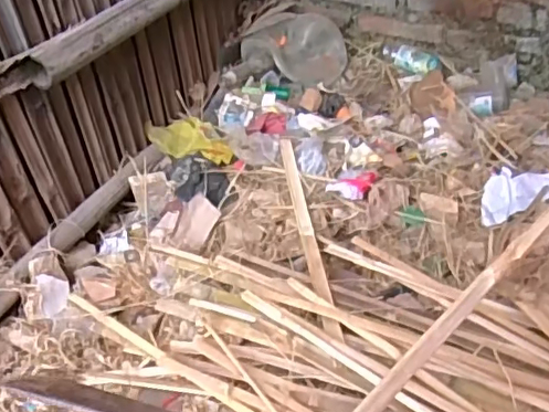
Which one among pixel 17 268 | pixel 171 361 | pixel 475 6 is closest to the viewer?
pixel 171 361

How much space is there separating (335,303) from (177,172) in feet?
1.554

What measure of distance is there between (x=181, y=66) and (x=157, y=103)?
10.9cm

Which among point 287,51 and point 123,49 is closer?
point 123,49

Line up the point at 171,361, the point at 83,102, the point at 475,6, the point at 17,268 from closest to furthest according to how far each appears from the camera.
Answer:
the point at 171,361 < the point at 17,268 < the point at 83,102 < the point at 475,6

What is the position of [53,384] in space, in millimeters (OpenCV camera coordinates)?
(-127, 103, 360)

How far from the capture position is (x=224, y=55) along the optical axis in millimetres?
1484

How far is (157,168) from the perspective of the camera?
1270 millimetres

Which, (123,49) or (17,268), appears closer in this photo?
(17,268)

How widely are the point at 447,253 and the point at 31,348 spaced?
2.203 feet

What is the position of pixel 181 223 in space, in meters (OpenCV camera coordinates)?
(-0.168, 0.032, 1.131)

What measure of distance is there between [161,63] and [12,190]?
44.4 cm

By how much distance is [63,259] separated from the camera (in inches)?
42.06

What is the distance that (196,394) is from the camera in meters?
0.870

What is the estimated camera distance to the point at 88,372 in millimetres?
925

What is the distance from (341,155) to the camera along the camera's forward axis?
4.083 ft

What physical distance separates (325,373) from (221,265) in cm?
25.9

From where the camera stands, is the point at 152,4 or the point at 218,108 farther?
the point at 218,108

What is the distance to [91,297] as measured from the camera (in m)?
1.006

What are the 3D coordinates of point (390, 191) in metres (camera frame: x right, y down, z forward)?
(0.209, -0.026, 1.118)

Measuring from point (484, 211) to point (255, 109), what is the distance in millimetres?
554

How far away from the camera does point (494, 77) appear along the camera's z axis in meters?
1.414

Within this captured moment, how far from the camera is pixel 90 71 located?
3.676 ft
